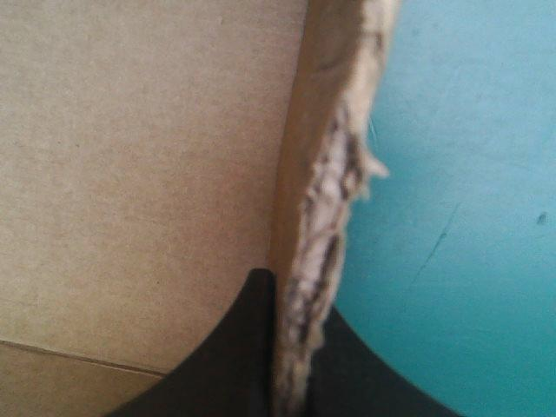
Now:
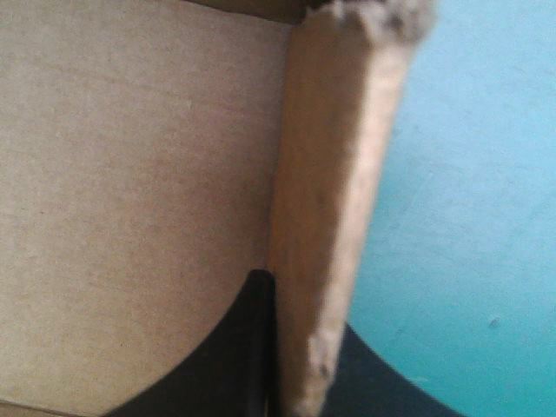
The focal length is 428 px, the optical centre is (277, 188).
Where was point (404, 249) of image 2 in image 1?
[464, 153]
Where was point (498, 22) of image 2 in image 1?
out of view
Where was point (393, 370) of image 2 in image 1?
on the gripper
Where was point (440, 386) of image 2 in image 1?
[512, 293]
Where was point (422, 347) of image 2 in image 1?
[491, 254]
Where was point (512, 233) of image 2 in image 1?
out of view
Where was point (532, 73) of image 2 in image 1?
out of view
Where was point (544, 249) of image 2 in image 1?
out of view
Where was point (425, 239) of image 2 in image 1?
[485, 140]
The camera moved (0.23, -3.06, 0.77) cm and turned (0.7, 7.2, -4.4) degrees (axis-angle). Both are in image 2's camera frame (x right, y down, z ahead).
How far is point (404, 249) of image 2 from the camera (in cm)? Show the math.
Match in image 1: (464, 153)
Lens distortion: small
Without the rotation = (464, 153) rotated by (-0.7, -7.2, 4.4) degrees = (405, 171)
Disparity in y = 171 - 249 = -78 px
Pixels from centre = 171 - 188 = -17 px
Depth = (focal length * move down - pixels from centre * move ahead) / disparity = (428 * (-3.06) - (-17) * 0.77) / (-78) = (-1309.68 - (-13.09)) / (-78) = -1296.59 / (-78) = 16.6 cm
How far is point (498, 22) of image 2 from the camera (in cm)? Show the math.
Match in image 1: out of view, so can't triangulate
Depth by eye ~ 14.8 cm
